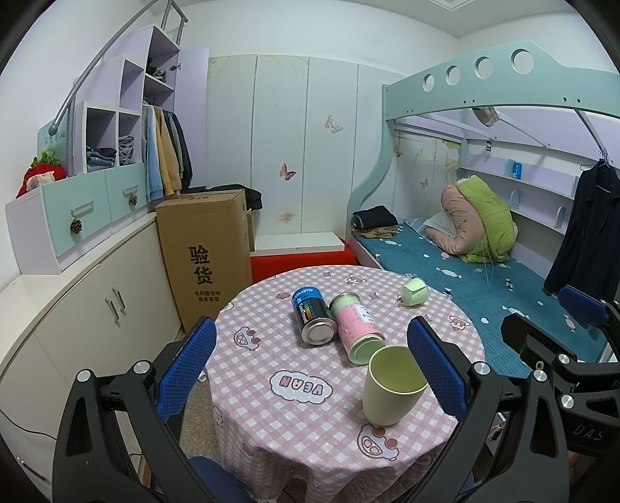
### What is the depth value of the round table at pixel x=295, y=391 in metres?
About 0.32 meters

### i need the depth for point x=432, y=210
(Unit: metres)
About 2.07 meters

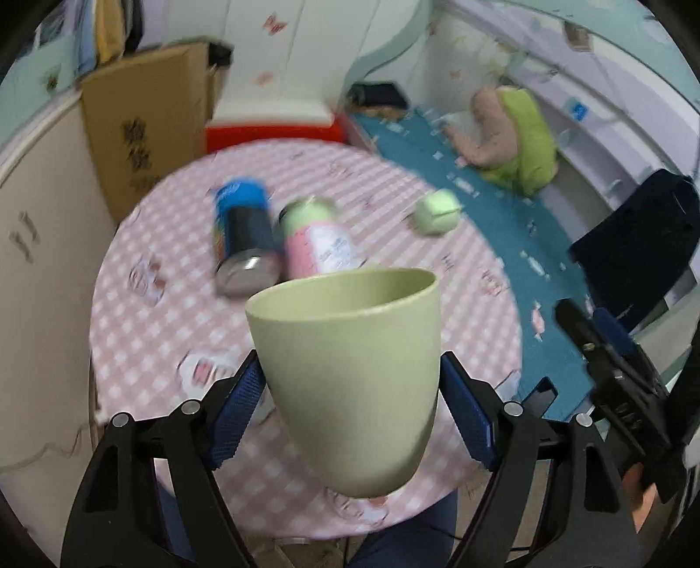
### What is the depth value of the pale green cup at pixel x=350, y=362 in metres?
About 0.08 meters

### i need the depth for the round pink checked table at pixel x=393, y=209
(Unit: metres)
About 0.40 meters

